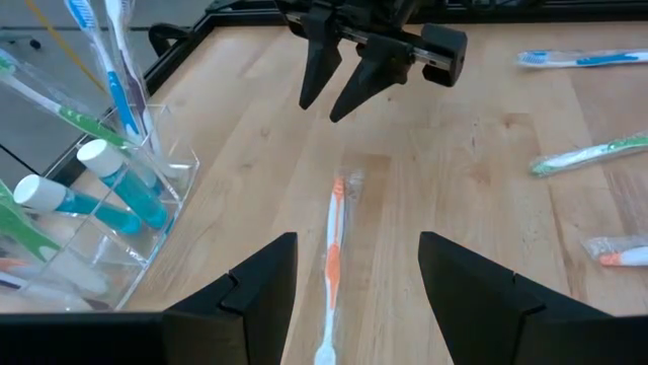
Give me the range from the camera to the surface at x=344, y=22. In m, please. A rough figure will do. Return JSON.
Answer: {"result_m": 0.28}
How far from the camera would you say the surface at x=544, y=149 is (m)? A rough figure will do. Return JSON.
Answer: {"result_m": 0.31}
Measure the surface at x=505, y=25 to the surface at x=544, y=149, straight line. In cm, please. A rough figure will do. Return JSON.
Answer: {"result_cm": 25}
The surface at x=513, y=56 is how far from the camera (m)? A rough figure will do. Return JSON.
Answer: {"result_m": 0.41}
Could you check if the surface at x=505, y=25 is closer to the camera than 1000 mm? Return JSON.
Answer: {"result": true}
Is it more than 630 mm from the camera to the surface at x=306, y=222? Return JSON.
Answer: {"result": false}
